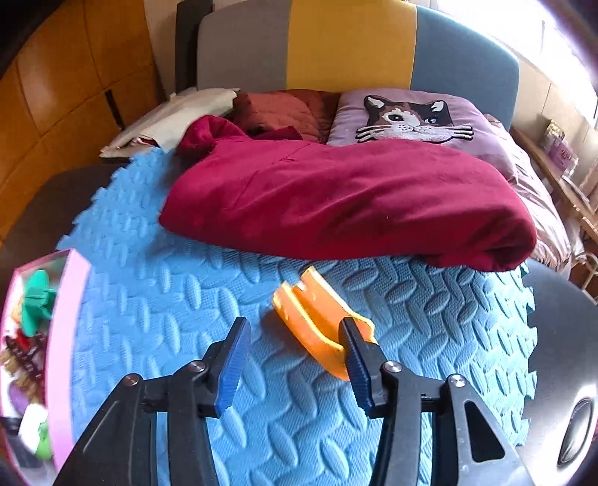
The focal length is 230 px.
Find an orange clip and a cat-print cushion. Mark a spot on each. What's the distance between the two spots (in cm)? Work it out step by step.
Orange clip: pixel (310, 307), depth ≈ 12.2 cm
Cat-print cushion: pixel (376, 113), depth ≈ 40.9 cm
Offset across the image ≈ 39.2 cm
Depth offset = 40.9 − 12.2 = 28.7 cm
Total distance = √(offset across the image² + depth offset²) = √(39.2² + 28.7²) = 48.6 cm
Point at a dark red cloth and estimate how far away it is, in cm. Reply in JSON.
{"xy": [287, 198], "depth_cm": 15.8}
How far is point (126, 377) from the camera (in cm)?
6.1
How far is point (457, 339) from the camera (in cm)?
13.0
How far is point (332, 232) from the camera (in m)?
0.15
